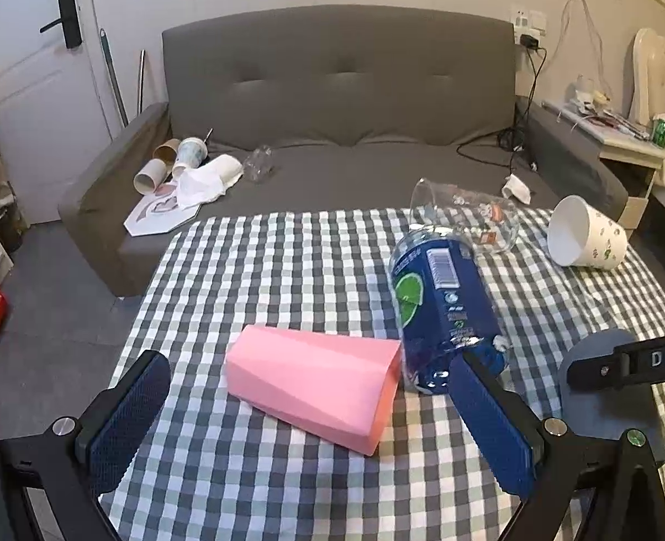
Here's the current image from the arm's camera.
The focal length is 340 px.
Q: Estimate depth: the pink cup. It may not be in the frame, in which case answer "NOT_FOUND".
A: 17.0cm
